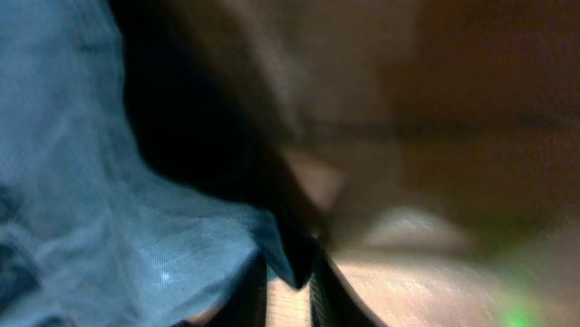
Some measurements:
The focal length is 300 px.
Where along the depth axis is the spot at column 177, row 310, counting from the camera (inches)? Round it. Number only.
7
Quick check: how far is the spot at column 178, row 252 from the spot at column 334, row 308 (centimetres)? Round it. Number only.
10
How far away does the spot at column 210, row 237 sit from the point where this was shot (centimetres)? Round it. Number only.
12
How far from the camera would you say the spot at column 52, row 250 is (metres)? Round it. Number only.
0.18
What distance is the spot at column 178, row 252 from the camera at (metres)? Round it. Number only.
0.13
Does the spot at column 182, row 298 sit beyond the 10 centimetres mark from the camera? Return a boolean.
true
